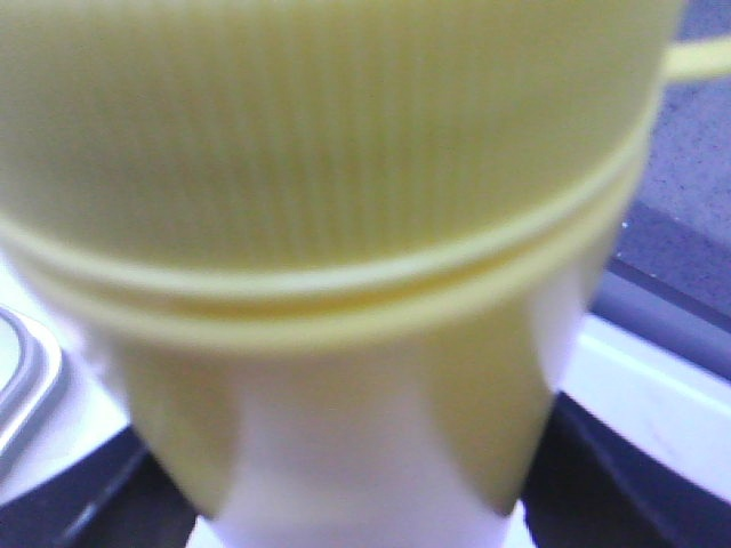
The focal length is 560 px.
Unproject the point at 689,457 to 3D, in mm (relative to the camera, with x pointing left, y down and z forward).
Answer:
(-188, 113, 326)

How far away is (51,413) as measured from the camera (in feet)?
0.752

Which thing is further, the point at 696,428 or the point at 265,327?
the point at 696,428

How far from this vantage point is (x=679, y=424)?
337mm

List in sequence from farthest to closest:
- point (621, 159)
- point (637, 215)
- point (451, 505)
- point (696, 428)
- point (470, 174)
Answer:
point (696, 428)
point (637, 215)
point (621, 159)
point (451, 505)
point (470, 174)

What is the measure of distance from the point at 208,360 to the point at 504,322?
0.092ft

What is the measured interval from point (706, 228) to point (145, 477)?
0.988 feet

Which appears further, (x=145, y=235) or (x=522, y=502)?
(x=522, y=502)

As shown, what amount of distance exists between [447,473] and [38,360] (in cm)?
19.0

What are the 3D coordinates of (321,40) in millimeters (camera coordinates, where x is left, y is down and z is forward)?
(2, -13, 34)

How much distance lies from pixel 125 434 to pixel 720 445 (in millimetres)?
376

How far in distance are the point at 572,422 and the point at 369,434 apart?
25 millimetres

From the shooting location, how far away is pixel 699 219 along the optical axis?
28.7cm

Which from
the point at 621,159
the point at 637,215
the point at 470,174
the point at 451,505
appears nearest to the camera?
the point at 470,174

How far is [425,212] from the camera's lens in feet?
0.148

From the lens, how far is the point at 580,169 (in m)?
0.063

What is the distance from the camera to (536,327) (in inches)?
2.61

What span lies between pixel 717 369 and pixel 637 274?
4.11 inches

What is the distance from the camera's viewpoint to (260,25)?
34mm

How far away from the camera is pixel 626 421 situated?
0.325 metres

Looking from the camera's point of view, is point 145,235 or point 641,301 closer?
point 145,235

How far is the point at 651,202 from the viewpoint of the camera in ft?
0.930

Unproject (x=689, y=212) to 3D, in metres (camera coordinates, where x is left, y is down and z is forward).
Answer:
(-0.165, -0.024, 0.286)
